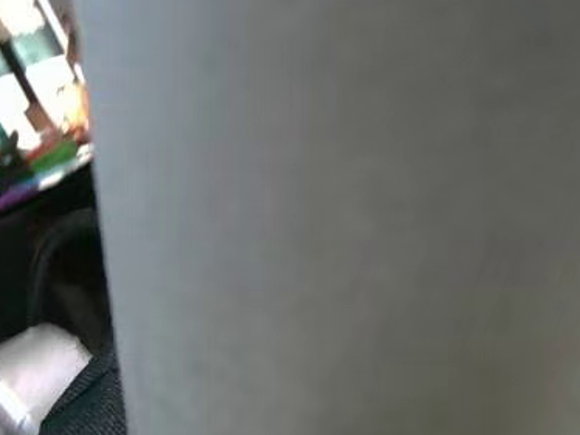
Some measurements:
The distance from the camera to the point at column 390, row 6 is two inches.
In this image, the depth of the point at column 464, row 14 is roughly two inches.
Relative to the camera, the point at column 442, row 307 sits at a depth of two inches.
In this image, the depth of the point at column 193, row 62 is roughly two inches.
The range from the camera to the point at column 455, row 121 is two inches.
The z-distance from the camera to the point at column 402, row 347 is two inches.
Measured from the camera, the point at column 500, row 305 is two inches away.
